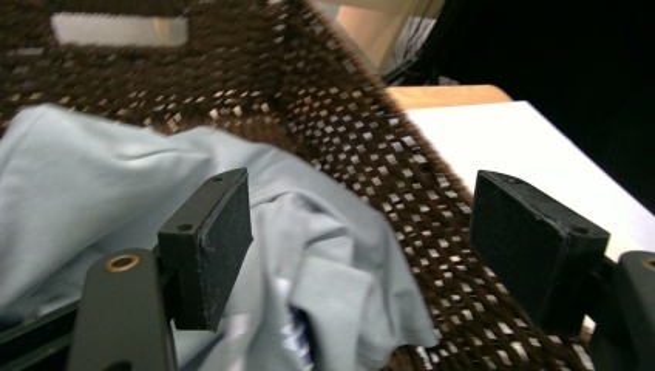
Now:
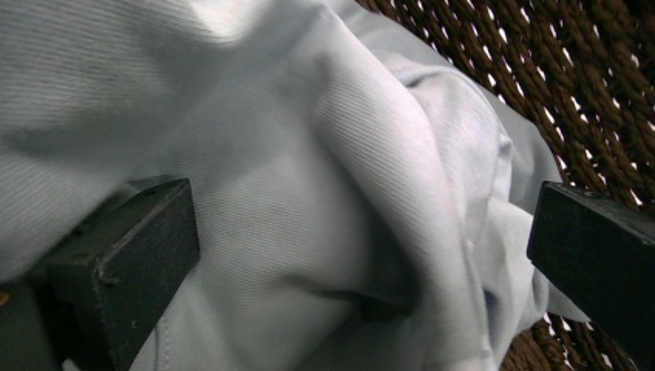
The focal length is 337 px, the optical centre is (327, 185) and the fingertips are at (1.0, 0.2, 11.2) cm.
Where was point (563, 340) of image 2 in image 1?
[423, 360]
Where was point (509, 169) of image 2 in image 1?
[349, 242]
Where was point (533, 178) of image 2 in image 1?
[376, 247]
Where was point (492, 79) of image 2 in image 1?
[356, 186]
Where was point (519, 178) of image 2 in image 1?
[363, 248]
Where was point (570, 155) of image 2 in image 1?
[403, 230]
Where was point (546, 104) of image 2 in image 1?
[385, 199]
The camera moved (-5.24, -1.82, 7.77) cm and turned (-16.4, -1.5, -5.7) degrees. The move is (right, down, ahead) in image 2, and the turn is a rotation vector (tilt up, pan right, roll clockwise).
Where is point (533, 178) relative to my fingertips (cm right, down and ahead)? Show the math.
In image 1: (376, 247)
Lens distortion: small
Without the rotation = (376, 247) rotated by (16.4, 1.5, 5.7) degrees = (383, 155)
Shift in x = 383 - 533 = -150 px
Pixels from centre = 383 - 327 = 56 px
Depth = (focal length × move right - pixels from centre × move ahead) / shift = (337 × (-5.24) - 56 × 7.77) / (-150) = (-1765.88 - 435.12) / (-150) = -2201 / (-150) = 14.7 cm
Right of the camera = (x - centre x) × depth / focal length = (533 - 327) × 14.7 / 337 = 9.0 cm
Down from the camera = (y - centre y) × depth / focal length = (178 - 185) × 14.7 / 337 = -0.3 cm
From the fingertips = (right, down, depth) - fingertips = (9.0, -0.3, 14.7) - (1.0, 0.2, 11.2) = (8.0, -0.5, 3.5) cm
If I closed now, would that point be between the fingertips? no
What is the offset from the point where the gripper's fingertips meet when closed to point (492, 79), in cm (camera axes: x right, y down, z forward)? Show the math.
In image 1: (356, 186)
Lens distortion: small
Without the rotation = (356, 186) rotated by (16.4, 1.5, 5.7) degrees = (371, 90)
Shift in x = 371 - 492 = -121 px
Pixels from centre = 371 - 327 = 44 px
Depth = (focal length × move right - pixels from centre × move ahead) / shift = (337 × (-5.24) - 44 × 7.77) / (-121) = (-1765.88 - 341.88) / (-121) = -2107.76 / (-121) = 17.4 cm
Right of the camera = (x - centre x) × depth / focal length = (492 - 327) × 17.4 / 337 = 8.5 cm
Down from the camera = (y - centre y) × depth / focal length = (79 - 185) × 17.4 / 337 = -5.5 cm
From the fingertips = (right, down, depth) - fingertips = (8.5, -5.5, 17.4) - (1.0, 0.2, 11.2) = (7.5, -5.7, 6.2) cm
If I closed now, would that point be between the fingertips? no
